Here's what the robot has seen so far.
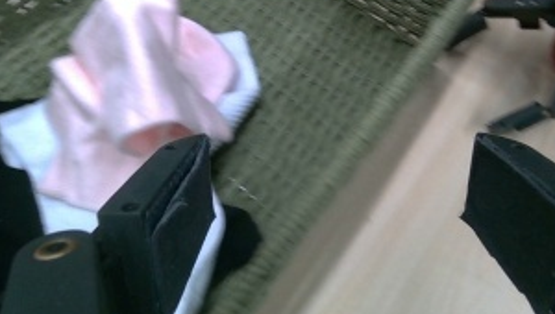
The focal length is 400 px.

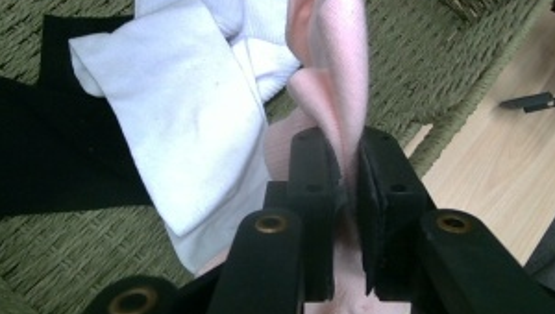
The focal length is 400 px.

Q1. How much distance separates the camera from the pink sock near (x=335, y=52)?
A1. 4 in

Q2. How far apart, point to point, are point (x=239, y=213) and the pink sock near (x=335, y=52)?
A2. 7 in

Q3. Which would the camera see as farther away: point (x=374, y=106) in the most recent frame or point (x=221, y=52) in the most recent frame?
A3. point (x=374, y=106) in the most recent frame

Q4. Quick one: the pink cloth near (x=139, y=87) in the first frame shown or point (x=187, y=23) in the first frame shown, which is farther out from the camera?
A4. point (x=187, y=23) in the first frame shown

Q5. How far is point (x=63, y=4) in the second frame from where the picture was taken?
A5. 10 in

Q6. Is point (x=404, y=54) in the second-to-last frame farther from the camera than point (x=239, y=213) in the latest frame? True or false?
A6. true

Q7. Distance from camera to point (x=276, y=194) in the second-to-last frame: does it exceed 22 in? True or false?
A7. false

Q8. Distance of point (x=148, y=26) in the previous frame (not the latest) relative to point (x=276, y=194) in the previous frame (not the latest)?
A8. 5 in

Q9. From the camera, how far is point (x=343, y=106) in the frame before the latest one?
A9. 12 in

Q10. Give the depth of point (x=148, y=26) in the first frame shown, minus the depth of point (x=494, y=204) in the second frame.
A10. -5 in

